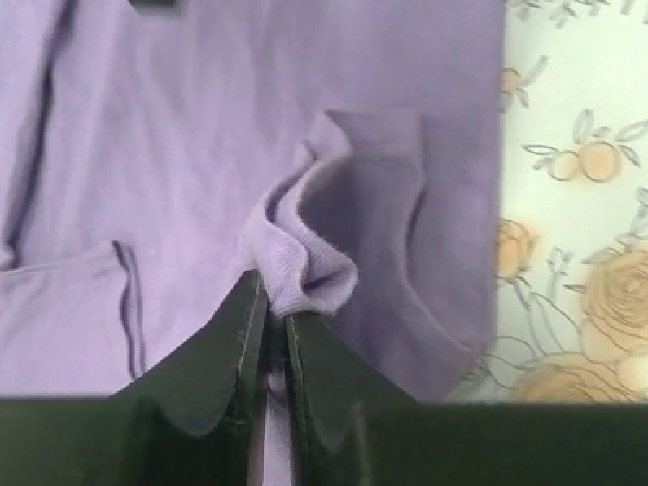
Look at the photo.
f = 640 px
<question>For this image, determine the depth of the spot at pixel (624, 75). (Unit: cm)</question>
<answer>20.1</answer>
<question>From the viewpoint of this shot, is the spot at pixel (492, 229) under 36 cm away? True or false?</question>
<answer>true</answer>
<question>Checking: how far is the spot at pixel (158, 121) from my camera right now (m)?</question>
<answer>0.302</answer>
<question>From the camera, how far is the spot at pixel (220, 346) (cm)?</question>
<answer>9.9</answer>
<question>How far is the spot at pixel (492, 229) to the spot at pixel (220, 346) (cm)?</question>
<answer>13.6</answer>
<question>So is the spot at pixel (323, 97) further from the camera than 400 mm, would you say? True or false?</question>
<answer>false</answer>
